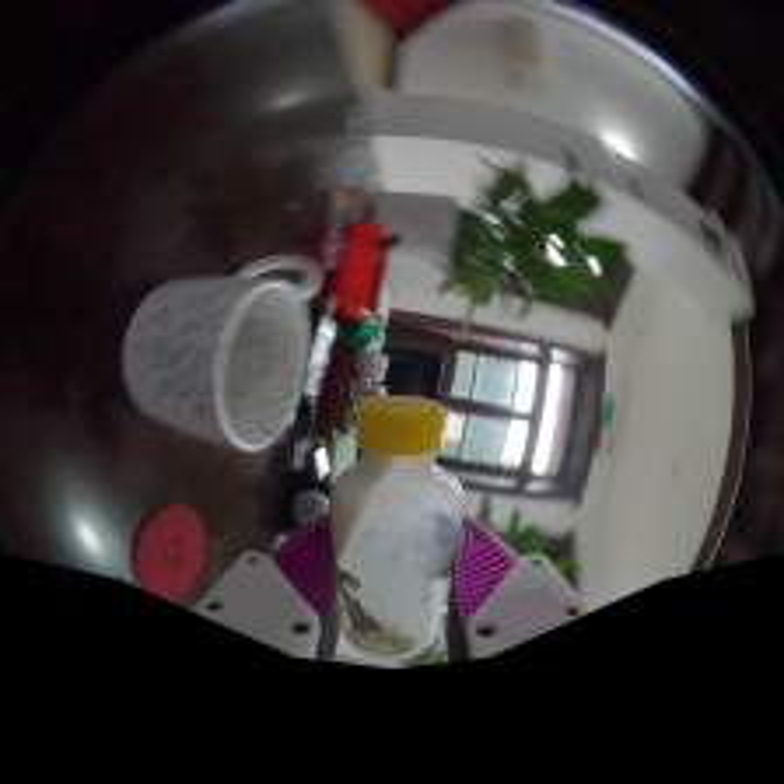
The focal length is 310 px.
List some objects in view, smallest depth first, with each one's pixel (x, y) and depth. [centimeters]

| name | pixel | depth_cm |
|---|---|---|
| white speckled mug | [215, 358] | 10.3 |
| red round lid | [169, 547] | 15.2 |
| green potted plant | [519, 246] | 46.0 |
| window | [523, 414] | 350.9 |

